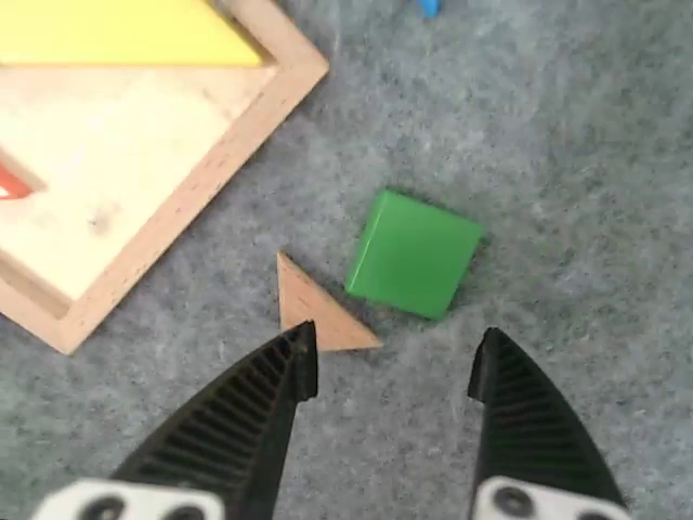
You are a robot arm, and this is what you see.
Measured point to point, the green square located at (414, 252) and the point at (196, 299) are 7.4 cm apart.
From the lens, the green square located at (414, 252) is about 15.8 cm away.
Along the camera's viewing axis, the point at (536, 141) is 16.0 cm out.
The point at (99, 374) sits 17.0 cm from the camera.
As the crow flies, the point at (70, 410) to the point at (85, 284) is 4.9 cm.
Looking through the camera, the point at (85, 284) is about 15.9 cm away.
Of the point at (226, 181) and the point at (671, 358), the one with the larger depth is the point at (671, 358).
The distance from the point at (671, 358) to the point at (99, 374) is 21.2 cm.
